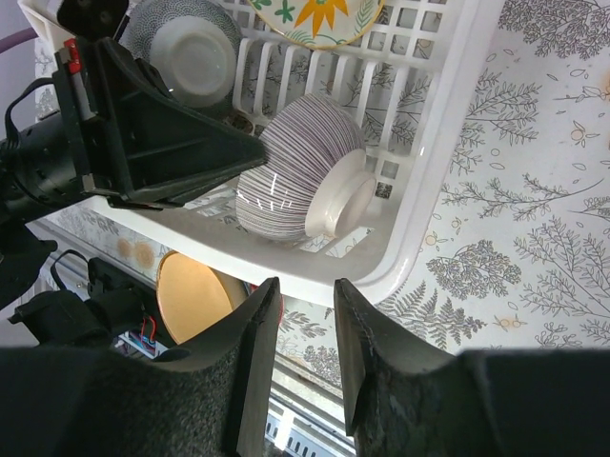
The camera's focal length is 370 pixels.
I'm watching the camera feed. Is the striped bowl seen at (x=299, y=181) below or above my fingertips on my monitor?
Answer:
Above
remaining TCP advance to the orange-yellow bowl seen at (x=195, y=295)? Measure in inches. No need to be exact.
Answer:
4 inches
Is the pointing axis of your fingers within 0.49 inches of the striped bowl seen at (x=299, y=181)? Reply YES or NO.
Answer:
NO
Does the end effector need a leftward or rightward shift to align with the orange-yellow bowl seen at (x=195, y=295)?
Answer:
Left
